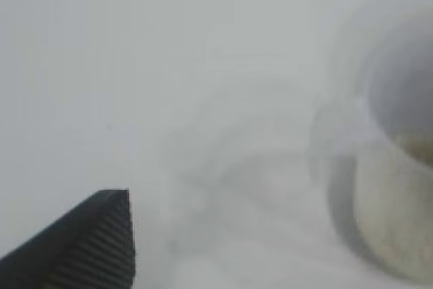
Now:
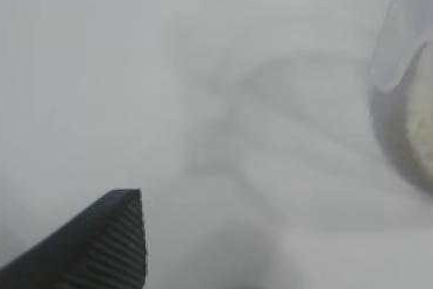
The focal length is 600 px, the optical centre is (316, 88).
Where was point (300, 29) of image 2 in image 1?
[271, 133]
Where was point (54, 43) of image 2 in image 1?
[72, 161]
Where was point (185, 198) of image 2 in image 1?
[173, 281]
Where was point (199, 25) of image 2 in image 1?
[188, 136]
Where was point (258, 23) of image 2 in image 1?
[237, 131]
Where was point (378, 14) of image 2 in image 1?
[338, 115]
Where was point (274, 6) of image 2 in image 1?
[250, 115]
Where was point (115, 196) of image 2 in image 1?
on the gripper
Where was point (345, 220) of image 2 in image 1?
out of view
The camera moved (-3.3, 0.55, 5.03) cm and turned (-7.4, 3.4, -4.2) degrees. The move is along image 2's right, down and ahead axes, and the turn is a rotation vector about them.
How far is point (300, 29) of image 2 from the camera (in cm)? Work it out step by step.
In image 1: (271, 133)
Lens distortion: small
Corrected for the turn = (271, 133) rotated by (7.4, -3.4, 4.2) degrees = (235, 51)
Parallax in x = 235 - 300 = -65 px
Pixels from centre = 235 - 316 = -81 px
Depth = (focal length * move right - pixels from centre * move ahead) / parallax = (600 * (-3.3) - (-81) * 5.03) / (-65) = (-1980 - (-407.43)) / (-65) = -1572.57 / (-65) = 24.2 cm
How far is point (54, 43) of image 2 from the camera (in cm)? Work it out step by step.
In image 1: (72, 161)
Lens distortion: small
Corrected for the turn = (72, 161) rotated by (7.4, -3.4, 4.2) degrees = (29, 64)
Parallax in x = 29 - 54 = -25 px
Pixels from centre = 29 - 316 = -287 px
Depth = (focal length * move right - pixels from centre * move ahead) / parallax = (600 * (-3.3) - (-287) * 5.03) / (-25) = (-1980 - (-1443.61)) / (-25) = -536.39 / (-25) = 21.5 cm
